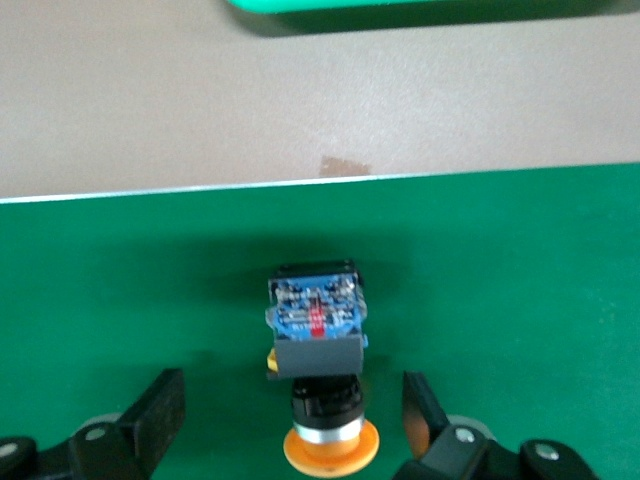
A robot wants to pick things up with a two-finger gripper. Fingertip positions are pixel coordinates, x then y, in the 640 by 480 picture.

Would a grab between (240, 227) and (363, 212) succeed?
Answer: No

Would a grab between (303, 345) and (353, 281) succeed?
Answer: No

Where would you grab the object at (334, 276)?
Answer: [[248, 310], [391, 306]]

